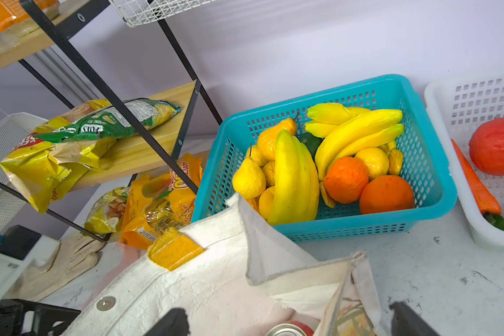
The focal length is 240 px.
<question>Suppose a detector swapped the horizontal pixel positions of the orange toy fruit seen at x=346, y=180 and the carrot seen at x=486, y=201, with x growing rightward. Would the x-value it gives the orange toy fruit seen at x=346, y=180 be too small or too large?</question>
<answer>too large</answer>
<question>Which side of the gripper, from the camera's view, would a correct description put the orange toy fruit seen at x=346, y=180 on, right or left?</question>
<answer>right</answer>
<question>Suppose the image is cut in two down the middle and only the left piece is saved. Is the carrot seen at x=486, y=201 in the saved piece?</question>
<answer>no</answer>
